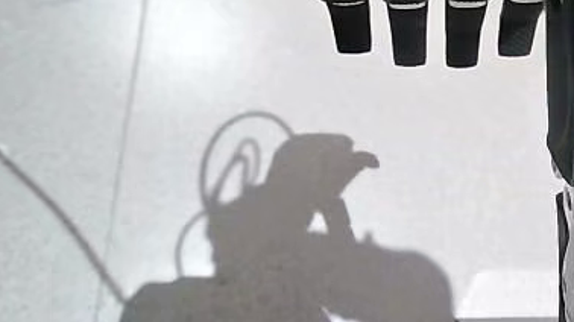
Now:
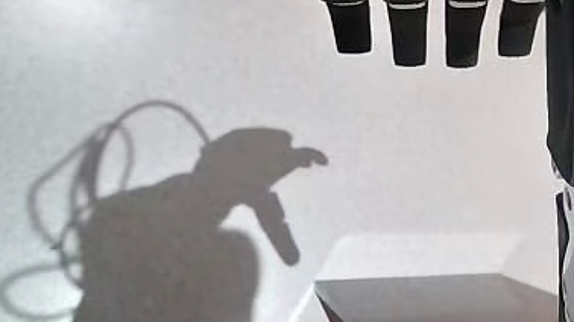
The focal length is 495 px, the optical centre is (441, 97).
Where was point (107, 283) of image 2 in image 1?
[267, 316]
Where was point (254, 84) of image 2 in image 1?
[388, 118]
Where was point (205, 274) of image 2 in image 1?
[353, 309]
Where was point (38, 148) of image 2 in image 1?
[204, 186]
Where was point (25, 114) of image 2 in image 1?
[192, 155]
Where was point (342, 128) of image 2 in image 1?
[472, 160]
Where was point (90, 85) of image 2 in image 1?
[245, 125]
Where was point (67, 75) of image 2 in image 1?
[226, 116]
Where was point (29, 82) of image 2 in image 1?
[195, 125]
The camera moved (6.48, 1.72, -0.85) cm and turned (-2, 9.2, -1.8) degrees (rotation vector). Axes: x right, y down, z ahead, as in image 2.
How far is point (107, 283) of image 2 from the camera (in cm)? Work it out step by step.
Same point in image 1: (267, 316)
Lens distortion: small
Corrected for the turn = (267, 316) rotated by (2, -9.2, 1.8) degrees = (168, 304)
Disparity in x = 168 − 107 = 61 px
Pixels from centre = 168 − 441 = -273 px
Depth = (focal length × move right − pixels from centre × move ahead) ÷ disparity = (495 × 6.48 − (-273) × (-0.85)) ÷ 61 = (3207.6 − 232.05) ÷ 61 = 2975.55 ÷ 61 = 48.8 cm
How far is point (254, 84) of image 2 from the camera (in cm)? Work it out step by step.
Same point in image 1: (388, 118)
Lens distortion: small
Corrected for the turn = (388, 118) rotated by (2, -9.2, 1.8) degrees = (305, 98)
Disparity in x = 305 − 254 = 51 px
Pixels from centre = 305 − 441 = -136 px
Depth = (focal length × move right − pixels from centre × move ahead) ÷ disparity = (495 × 6.48 − (-136) × (-0.85)) ÷ 51 = (3207.6 − 115.6) ÷ 51 = 3092 ÷ 51 = 60.6 cm
